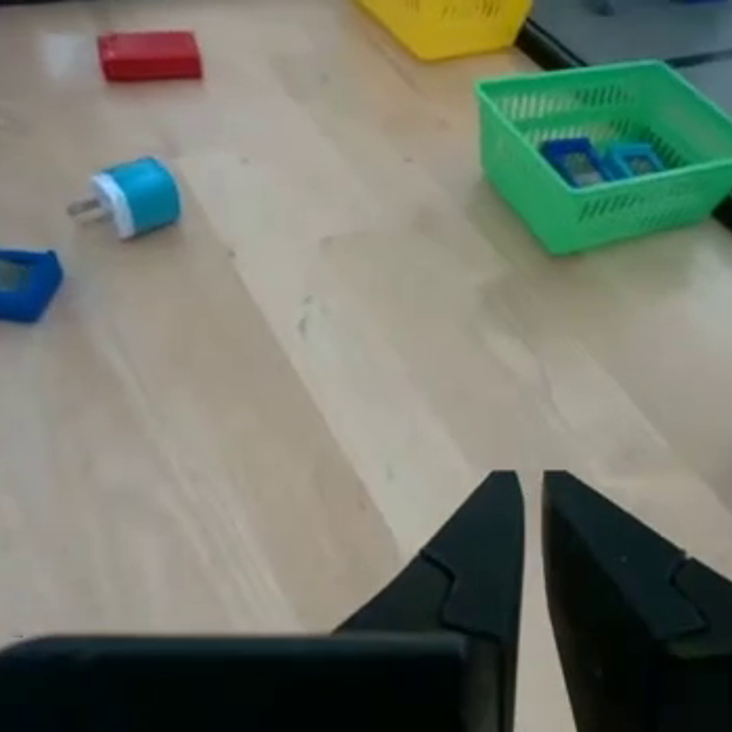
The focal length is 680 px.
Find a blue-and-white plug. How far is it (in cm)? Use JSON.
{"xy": [135, 200], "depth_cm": 34.0}
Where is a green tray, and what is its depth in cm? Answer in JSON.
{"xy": [630, 101], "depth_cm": 46.5}
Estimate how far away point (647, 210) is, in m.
0.400
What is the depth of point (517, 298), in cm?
37.4
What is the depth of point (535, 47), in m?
0.548
